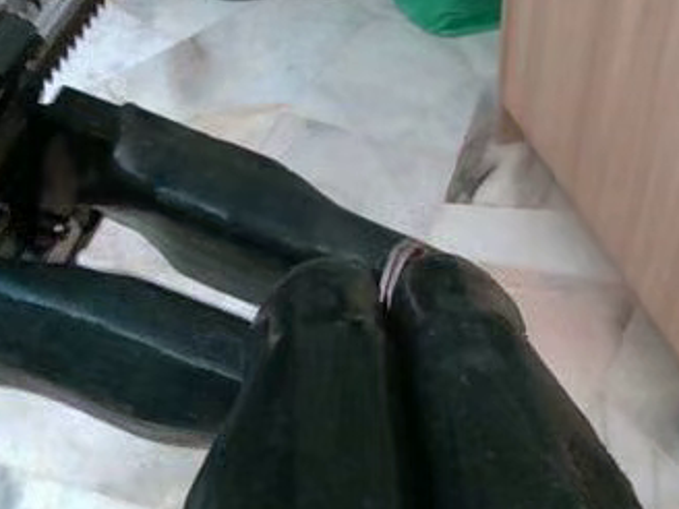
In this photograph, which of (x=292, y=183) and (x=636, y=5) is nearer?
(x=292, y=183)

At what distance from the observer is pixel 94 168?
5.41 inches

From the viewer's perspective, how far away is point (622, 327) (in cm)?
101.0

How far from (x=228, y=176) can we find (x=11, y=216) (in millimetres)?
35

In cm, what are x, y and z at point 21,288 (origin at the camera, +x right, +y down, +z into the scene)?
(-4.3, 0.5, 11.3)

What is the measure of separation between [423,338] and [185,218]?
68mm

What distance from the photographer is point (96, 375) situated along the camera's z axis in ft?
0.364

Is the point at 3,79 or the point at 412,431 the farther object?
the point at 3,79

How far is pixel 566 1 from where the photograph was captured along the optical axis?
913mm

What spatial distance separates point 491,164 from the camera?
121.1 centimetres

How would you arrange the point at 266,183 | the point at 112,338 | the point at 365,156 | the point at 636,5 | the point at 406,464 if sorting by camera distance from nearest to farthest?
the point at 406,464
the point at 112,338
the point at 266,183
the point at 636,5
the point at 365,156

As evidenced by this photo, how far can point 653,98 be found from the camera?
79.5 cm

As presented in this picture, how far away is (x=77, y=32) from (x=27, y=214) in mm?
32

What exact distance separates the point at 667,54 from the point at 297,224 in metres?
0.717

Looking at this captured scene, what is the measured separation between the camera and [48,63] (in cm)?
13.5

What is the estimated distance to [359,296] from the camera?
8.0 cm

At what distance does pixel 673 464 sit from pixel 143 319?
904mm

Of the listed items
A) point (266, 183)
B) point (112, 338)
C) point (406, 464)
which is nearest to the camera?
point (406, 464)

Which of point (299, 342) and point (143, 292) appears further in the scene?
point (143, 292)

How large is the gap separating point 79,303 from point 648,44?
77.0 cm

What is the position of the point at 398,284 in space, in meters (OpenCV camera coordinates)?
(0.006, 0.003, 0.089)

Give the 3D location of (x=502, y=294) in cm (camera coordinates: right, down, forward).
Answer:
(1.7, 0.4, 9.0)

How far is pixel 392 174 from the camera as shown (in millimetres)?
1218
